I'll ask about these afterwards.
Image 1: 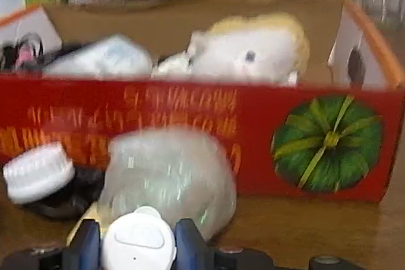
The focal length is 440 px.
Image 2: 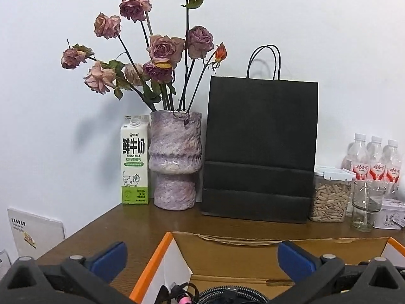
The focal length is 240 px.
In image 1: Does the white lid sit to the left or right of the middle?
Left.
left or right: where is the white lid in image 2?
Right.
